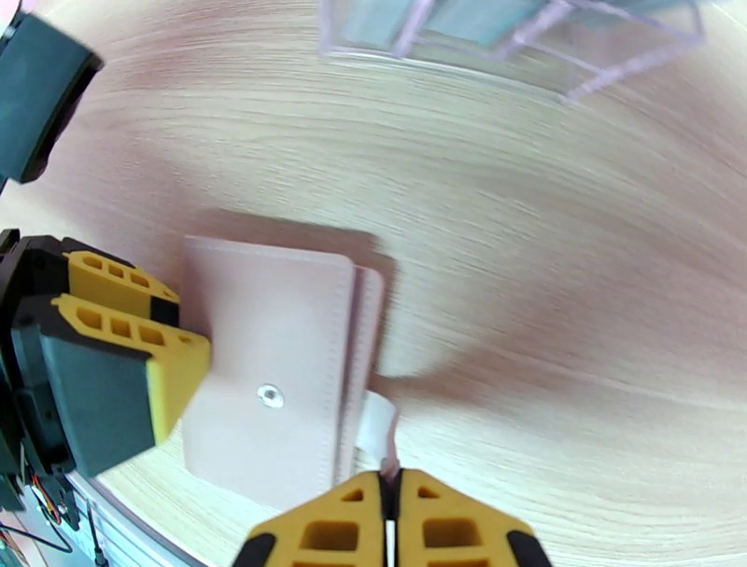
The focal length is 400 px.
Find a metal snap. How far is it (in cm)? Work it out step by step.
Pixel: (271, 397)
Endpoints: (260, 386), (281, 407)
Apparent size = sqrt((281 - 260)**2 + (407 - 386)**2) = 30 px
True size ~ 1.0 cm
Distance = focal length * true size / apparent size = 400 * 1.0 / 30 = 13.3 cm
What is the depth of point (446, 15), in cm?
9.2
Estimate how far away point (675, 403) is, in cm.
11.4
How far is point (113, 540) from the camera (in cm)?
20.7
